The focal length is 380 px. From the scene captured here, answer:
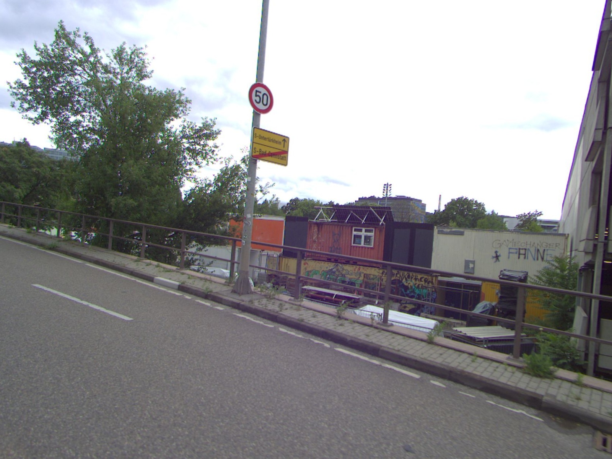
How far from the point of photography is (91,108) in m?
16.2

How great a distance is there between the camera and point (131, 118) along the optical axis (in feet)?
48.3

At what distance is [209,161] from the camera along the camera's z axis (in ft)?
61.8

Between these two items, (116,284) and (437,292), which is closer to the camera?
(116,284)

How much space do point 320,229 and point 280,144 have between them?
63.2 feet

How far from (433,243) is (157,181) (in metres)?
16.0

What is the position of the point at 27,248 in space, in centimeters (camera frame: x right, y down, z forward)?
(-907, 60, 1292)

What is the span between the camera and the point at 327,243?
87.5 ft

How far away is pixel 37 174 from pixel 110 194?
63.5 ft

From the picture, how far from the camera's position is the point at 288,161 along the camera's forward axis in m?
8.06

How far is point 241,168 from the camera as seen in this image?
53.8 feet

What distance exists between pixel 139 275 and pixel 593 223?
38.5 feet

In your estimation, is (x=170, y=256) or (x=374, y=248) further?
(x=374, y=248)

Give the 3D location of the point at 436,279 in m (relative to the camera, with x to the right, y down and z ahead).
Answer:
(7.90, 2.91, 22.28)

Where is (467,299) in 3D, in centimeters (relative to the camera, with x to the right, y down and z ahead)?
(1037, 430, 2346)

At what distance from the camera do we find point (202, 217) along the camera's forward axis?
15.4 meters

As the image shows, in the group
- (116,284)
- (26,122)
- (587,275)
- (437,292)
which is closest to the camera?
(116,284)

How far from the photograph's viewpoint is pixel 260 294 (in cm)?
2592

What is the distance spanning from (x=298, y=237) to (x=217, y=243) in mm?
11996

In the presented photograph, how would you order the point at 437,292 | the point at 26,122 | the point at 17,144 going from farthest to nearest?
the point at 17,144, the point at 437,292, the point at 26,122

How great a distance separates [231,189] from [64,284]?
27.1 feet

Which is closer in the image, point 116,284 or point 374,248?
point 116,284

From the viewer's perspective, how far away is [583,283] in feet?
38.6
